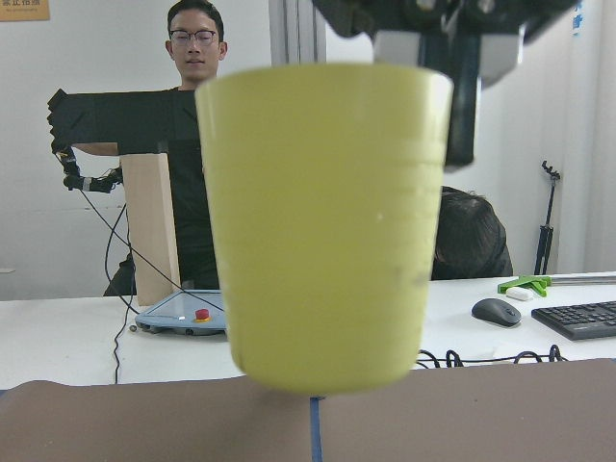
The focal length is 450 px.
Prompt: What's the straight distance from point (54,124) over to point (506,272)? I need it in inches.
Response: about 53.5 inches

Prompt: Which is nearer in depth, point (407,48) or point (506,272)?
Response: point (407,48)

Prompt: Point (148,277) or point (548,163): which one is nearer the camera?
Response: point (148,277)

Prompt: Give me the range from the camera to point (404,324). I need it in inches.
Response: about 6.6 inches

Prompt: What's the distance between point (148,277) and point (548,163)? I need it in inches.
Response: about 87.0 inches

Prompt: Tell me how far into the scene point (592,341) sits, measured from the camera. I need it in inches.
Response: about 34.6 inches

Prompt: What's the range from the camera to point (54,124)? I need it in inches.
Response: about 42.6 inches

